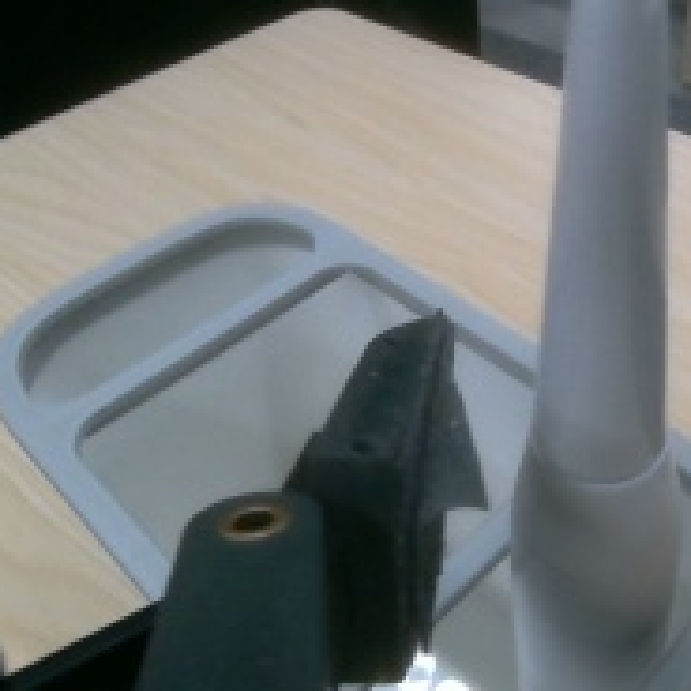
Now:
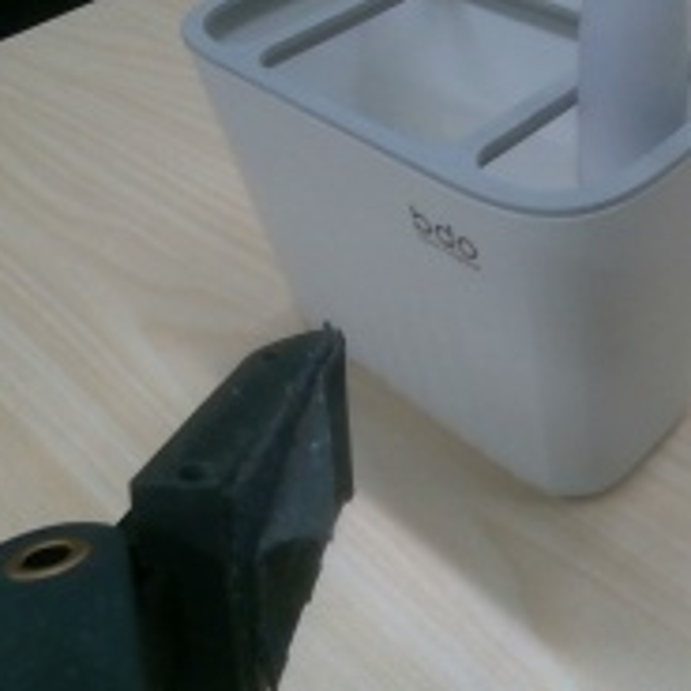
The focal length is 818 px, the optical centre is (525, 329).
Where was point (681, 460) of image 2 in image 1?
out of view
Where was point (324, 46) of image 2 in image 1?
[191, 378]
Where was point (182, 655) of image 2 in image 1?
on the gripper
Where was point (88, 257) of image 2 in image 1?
out of view
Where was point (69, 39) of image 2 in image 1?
out of view
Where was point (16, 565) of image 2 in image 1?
on the gripper
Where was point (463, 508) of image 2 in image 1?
out of view
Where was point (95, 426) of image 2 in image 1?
out of view
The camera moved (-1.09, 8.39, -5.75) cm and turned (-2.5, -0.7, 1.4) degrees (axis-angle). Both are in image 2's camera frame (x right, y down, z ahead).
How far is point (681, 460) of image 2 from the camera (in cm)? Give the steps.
Same point in image 1: out of view, so can't triangulate
Estimated depth ≈ 25.2 cm
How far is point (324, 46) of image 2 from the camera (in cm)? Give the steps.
Same point in image 1: (191, 378)
Lens distortion: small
With the camera's turn undone = (191, 378) rotated by (2.5, 0.7, -1.4) degrees = (204, 350)
Disparity in y = 350 − 46 = 304 px
Pixels from centre = 350 − 329 = 21 px
Depth = (focal length × move down − pixels from centre × move ahead) / disparity = (818 × 8.39 − 21 × (-5.75)) / 304 = (6863.02 − (-120.75)) / 304 = 6983.77 / 304 = 23.0 cm
